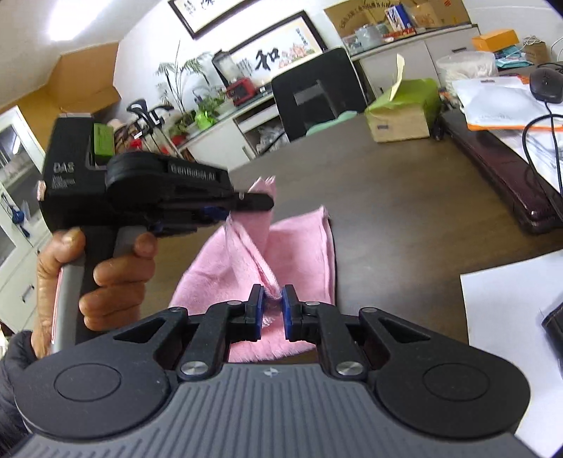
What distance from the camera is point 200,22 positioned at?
61.49 inches

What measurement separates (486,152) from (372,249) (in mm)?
154

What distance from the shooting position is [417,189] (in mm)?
245

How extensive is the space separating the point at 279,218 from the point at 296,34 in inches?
73.73

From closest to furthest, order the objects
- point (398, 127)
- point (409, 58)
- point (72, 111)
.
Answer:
point (398, 127) → point (409, 58) → point (72, 111)

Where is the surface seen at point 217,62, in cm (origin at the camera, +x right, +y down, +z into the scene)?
(-41.7, -124.4, 162.5)

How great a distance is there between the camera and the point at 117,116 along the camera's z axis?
219.4cm

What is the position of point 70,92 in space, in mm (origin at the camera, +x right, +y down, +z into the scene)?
(-1721, -1168, 1481)

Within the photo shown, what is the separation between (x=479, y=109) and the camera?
7.67 inches

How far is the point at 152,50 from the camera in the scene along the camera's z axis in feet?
5.757

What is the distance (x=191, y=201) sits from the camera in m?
0.186

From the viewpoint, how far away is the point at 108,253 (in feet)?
0.520

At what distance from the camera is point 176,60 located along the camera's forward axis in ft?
5.925

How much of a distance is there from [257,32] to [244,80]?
1.481 ft

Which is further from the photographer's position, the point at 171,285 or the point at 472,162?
the point at 171,285

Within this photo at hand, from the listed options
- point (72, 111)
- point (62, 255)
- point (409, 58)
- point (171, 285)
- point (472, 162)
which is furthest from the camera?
point (72, 111)

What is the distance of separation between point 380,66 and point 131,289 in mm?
1549

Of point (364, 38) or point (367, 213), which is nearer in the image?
point (367, 213)

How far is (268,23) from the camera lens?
152.8cm

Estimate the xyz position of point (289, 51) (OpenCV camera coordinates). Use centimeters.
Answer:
(11.0, -134.3, 163.3)

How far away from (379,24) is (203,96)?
4.876ft

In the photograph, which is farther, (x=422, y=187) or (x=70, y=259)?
(x=422, y=187)

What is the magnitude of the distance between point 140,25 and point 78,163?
8.415ft
